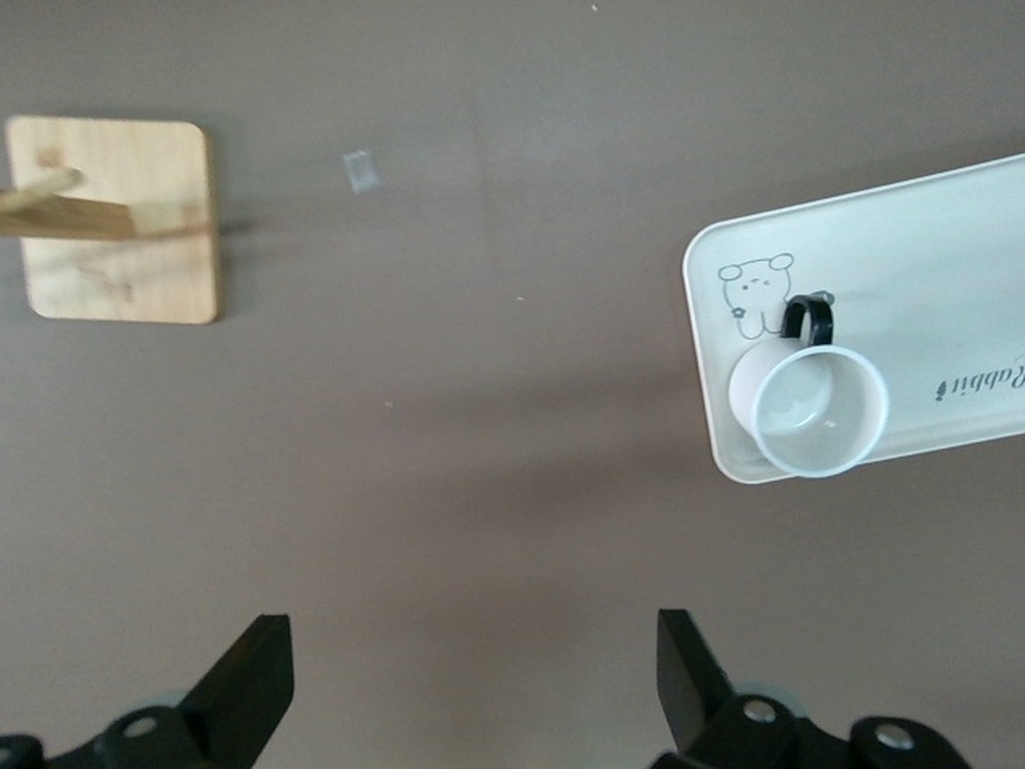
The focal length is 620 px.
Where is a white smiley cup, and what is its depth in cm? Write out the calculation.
Position in the image: (809, 401)
Endpoints: (767, 341), (858, 462)
Apparent span = sqrt((858 - 767)^2 + (462 - 341)^2) = 151 px
Physical span ≈ 12.1 cm
Depth = focal length * physical span / apparent span = 620 * 12.1 / 151 = 49.7 cm
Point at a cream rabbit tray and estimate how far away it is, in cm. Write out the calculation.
Position in the image: (920, 260)
Endpoints: (848, 196), (897, 456)
Apparent span = sqrt((897 - 848)^2 + (456 - 196)^2) = 265 px
Physical span ≈ 21.9 cm
Depth = focal length * physical span / apparent span = 620 * 21.9 / 265 = 51.2 cm
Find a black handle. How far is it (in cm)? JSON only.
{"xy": [817, 308], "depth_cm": 47.4}
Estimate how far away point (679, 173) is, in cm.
48.1
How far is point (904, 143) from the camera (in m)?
0.468
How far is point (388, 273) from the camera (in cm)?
50.8
